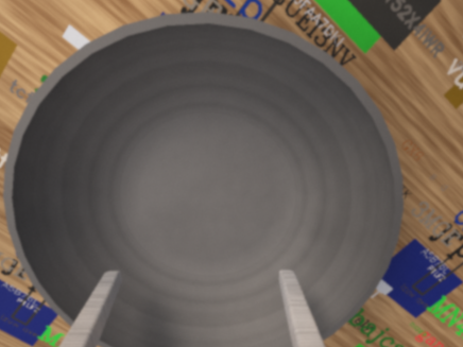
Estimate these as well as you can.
<question>Determine whether the gripper is lined up with the bowl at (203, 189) to a tolerance of 1 cm. (Y/N)</question>
<answer>N</answer>
<question>How far in front of the tool tip does the bowl sit along the gripper's pointing direction, ignoring sideways offset? (in centimetres)</question>
<answer>2.9 cm</answer>
